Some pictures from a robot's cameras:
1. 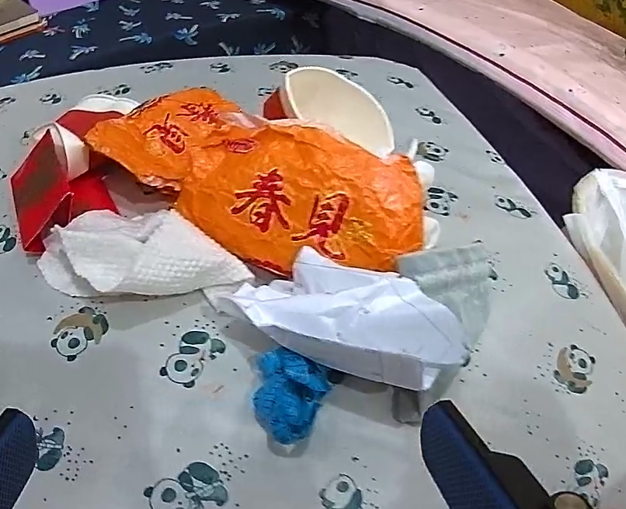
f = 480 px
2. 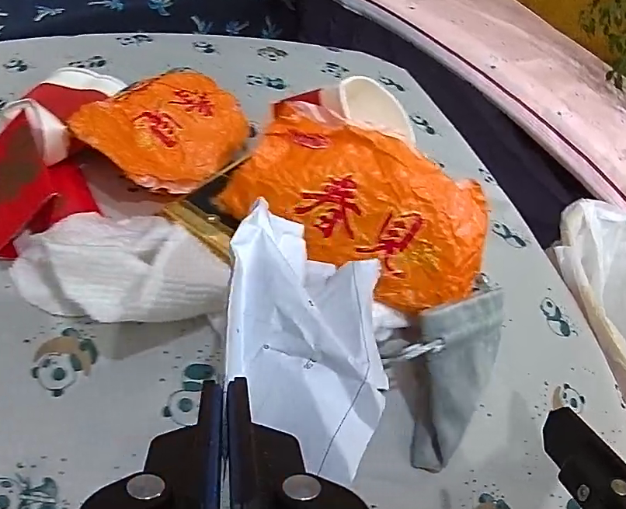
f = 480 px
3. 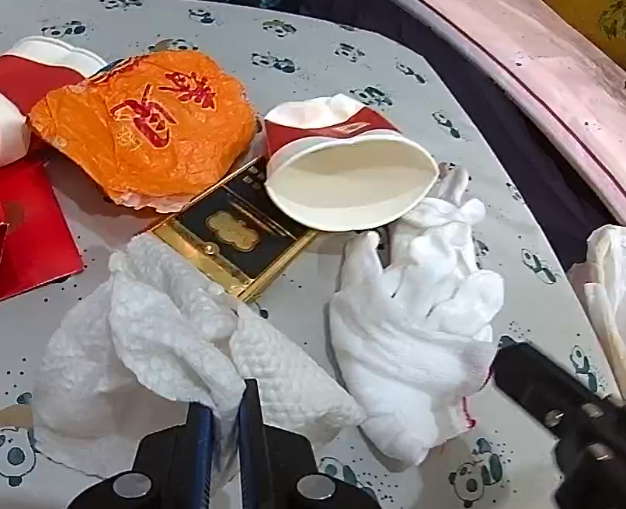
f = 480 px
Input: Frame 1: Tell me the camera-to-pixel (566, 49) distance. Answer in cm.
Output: Roughly 66.5 cm
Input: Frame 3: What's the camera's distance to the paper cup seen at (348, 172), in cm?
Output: Roughly 23.0 cm
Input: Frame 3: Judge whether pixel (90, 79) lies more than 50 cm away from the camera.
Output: No
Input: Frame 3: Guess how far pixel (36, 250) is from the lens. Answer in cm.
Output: Roughly 19.2 cm
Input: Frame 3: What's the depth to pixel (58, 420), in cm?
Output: Roughly 12.6 cm
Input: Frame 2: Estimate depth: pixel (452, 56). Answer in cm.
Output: Roughly 56.5 cm
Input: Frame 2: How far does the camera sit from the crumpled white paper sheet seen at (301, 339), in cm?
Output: Roughly 14.5 cm
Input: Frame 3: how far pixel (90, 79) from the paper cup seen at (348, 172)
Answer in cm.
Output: Roughly 14.5 cm
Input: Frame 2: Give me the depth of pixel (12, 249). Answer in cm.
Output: Roughly 22.4 cm
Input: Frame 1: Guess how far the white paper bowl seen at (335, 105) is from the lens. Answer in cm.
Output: Roughly 30.2 cm
